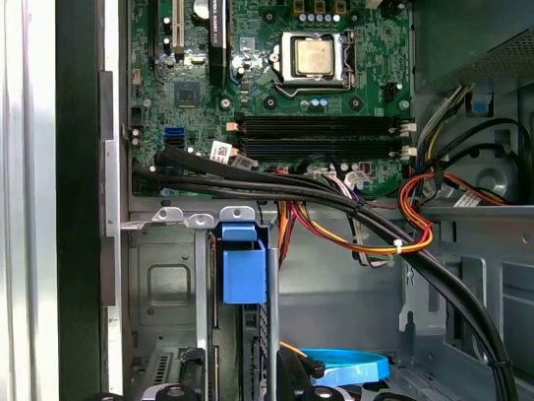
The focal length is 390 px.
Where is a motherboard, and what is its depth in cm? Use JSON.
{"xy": [266, 70], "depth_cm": 33.5}
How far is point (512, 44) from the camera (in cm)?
25.1
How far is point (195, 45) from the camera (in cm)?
33.2
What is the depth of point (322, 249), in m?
0.354
